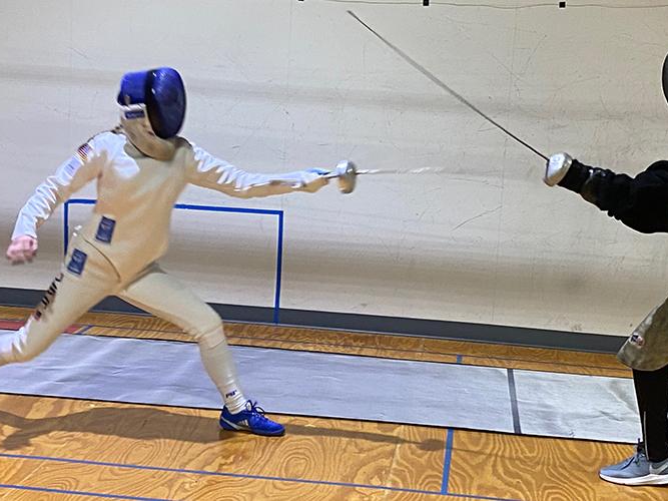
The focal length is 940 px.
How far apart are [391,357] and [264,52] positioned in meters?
1.52

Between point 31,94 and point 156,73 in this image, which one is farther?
point 31,94

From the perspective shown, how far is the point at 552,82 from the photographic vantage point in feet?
13.6

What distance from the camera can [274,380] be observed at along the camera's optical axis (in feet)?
11.3

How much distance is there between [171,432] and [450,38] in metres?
2.26

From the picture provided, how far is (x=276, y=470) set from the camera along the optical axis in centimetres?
255

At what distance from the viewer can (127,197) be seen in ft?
8.64

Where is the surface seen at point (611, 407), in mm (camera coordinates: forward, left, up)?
(3305, -985, -556)

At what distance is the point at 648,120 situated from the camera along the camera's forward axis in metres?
4.11

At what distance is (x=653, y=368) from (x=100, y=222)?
1.57 meters

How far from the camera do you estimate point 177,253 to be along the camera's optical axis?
449cm

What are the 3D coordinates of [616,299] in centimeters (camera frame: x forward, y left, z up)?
(423, -128, -22)

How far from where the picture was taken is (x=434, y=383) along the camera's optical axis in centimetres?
350

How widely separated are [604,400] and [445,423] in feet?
2.36

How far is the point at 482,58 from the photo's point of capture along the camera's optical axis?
4.18 meters

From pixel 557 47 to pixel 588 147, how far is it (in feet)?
1.52

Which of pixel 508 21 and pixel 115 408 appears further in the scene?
pixel 508 21

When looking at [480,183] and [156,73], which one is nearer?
[156,73]

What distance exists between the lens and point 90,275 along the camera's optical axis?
270 centimetres

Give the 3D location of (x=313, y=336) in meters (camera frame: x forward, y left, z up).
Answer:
(4.22, 0.09, -0.39)

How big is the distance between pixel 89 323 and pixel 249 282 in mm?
763
